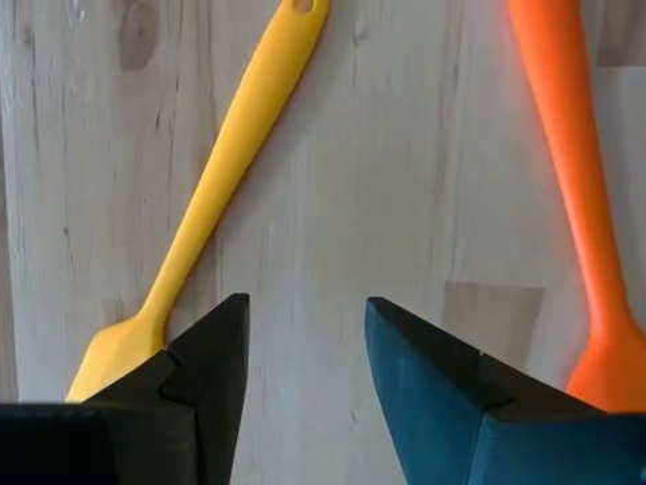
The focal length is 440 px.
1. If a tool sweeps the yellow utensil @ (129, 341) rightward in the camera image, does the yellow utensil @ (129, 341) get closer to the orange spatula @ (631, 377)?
yes
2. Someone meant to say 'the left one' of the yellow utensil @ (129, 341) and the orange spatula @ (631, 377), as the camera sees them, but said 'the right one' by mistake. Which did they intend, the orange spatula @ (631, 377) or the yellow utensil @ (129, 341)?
the yellow utensil
